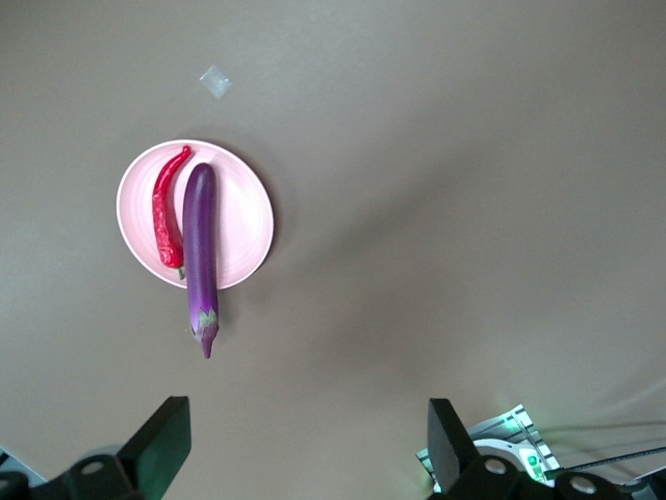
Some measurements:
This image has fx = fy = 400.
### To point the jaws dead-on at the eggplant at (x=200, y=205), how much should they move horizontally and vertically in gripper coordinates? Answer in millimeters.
153 mm left, 92 mm up.

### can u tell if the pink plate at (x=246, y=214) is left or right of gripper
Left.

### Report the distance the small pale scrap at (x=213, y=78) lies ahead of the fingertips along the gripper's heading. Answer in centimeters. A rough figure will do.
About 33 cm.

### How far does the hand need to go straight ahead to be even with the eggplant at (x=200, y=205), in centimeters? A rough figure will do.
About 33 cm.

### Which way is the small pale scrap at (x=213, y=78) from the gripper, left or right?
Left.

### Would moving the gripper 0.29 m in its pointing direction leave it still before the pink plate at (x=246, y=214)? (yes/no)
Yes.

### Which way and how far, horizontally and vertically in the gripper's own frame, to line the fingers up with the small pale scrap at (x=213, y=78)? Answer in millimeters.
135 mm left, 242 mm up.

